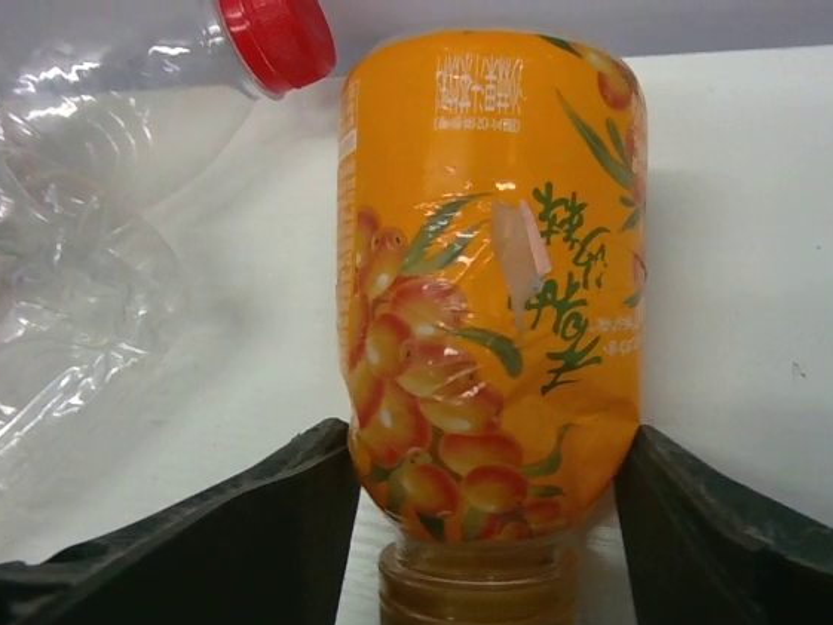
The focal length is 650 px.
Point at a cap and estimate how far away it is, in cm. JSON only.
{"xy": [269, 51], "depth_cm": 16.7}
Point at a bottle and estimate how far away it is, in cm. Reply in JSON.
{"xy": [492, 132], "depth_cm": 10.2}
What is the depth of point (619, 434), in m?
0.12
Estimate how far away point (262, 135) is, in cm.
20.4
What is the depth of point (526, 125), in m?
0.10
